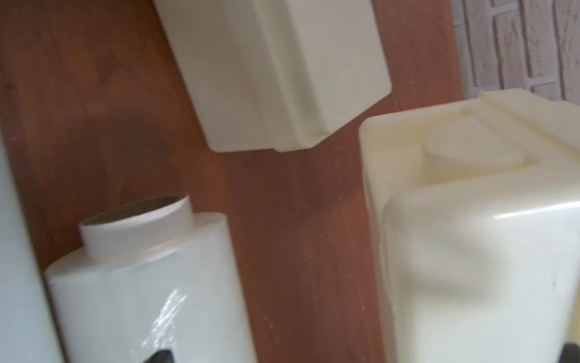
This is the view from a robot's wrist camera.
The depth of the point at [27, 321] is 15 cm.
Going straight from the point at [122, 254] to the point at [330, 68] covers 11 cm.
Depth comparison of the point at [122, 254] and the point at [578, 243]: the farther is the point at [122, 254].
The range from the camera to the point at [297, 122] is 18 cm.
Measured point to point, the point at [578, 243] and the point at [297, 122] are 12 cm apart.
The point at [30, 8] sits 18 cm from the camera.
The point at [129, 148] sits 21 cm from the camera.
